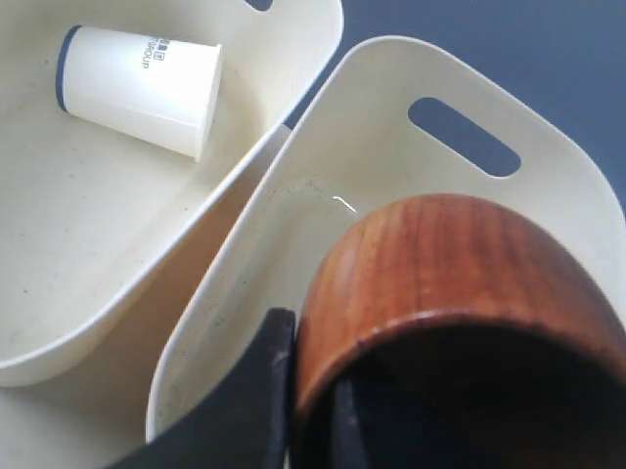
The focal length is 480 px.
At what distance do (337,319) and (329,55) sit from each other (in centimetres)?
15.8

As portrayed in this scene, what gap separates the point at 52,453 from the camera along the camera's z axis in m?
0.24

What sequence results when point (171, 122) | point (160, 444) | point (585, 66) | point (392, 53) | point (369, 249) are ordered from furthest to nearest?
point (585, 66), point (171, 122), point (392, 53), point (369, 249), point (160, 444)

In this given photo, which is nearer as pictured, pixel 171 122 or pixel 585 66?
pixel 171 122

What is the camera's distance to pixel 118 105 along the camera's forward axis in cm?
27.6

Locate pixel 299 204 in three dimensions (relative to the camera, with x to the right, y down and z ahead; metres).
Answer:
(-0.008, -0.007, 0.337)

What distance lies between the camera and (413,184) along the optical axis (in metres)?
0.32

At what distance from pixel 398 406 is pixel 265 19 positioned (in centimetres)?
24.7

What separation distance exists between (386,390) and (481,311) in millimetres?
21

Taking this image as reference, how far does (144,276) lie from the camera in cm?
14.9

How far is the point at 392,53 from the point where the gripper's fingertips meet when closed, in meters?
0.17

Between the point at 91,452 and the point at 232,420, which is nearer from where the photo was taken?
the point at 232,420

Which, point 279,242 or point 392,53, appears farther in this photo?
point 279,242

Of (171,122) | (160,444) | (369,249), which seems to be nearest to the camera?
(160,444)

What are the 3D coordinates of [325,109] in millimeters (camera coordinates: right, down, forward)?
(7, -51, 237)

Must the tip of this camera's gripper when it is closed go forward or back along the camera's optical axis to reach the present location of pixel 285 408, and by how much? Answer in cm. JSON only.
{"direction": "back", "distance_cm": 4.5}

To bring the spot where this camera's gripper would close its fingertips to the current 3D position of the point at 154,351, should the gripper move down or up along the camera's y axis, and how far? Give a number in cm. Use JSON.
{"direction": "down", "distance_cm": 4.5}

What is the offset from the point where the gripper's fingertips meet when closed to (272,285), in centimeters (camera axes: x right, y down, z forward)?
(-2.4, 1.4, 18.8)

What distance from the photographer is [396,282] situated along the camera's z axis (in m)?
0.09

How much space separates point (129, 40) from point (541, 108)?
0.44m

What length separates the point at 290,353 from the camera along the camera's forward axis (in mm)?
92

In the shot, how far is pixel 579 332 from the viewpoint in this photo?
0.249 ft

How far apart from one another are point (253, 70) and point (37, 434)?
231 millimetres

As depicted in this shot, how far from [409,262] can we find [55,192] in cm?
25.9

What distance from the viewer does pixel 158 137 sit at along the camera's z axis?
0.942 ft

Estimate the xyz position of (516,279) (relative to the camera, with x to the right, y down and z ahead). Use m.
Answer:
(0.035, 0.011, 0.082)

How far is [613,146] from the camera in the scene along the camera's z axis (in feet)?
1.83
